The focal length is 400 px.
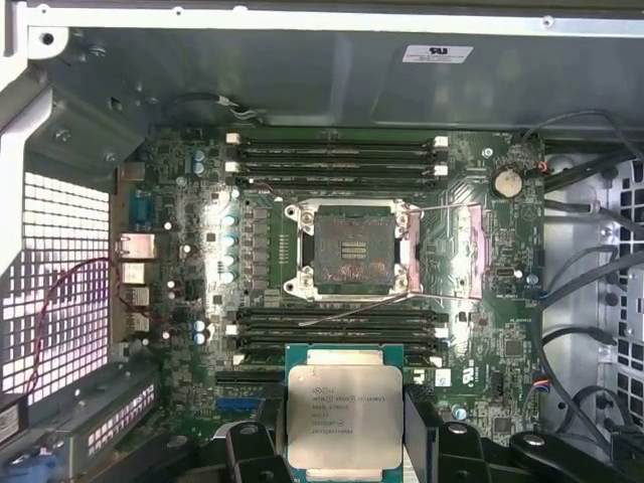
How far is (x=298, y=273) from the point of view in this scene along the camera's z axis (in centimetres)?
29.4

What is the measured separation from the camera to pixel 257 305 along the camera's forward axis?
29.7 cm

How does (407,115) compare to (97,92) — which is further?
(407,115)

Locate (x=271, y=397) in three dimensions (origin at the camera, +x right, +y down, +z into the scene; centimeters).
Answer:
(-1.7, 5.2, 13.5)

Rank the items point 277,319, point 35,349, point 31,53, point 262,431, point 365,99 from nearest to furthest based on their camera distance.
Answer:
point 262,431
point 31,53
point 35,349
point 365,99
point 277,319

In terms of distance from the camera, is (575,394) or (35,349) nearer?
(35,349)

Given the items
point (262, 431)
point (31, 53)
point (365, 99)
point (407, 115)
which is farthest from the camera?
point (407, 115)

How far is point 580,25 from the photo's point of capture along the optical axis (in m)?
0.15

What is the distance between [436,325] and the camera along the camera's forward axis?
0.29 m

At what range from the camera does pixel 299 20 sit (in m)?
0.15

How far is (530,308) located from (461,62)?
0.636 feet

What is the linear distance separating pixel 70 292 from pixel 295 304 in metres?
0.14

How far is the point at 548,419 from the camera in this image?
310 millimetres

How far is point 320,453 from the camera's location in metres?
0.14

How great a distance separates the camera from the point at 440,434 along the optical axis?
0.11 m

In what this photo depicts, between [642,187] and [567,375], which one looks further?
[567,375]

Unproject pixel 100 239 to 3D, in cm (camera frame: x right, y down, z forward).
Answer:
(-14.0, -0.4, 24.9)

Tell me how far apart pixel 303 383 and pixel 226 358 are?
17.0cm

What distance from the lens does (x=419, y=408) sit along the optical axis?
0.13 meters

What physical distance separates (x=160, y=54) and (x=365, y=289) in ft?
0.65

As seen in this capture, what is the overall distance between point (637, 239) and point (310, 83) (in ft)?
0.86

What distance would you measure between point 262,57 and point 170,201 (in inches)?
5.77

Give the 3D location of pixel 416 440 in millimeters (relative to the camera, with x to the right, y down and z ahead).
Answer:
(29, 61, 124)
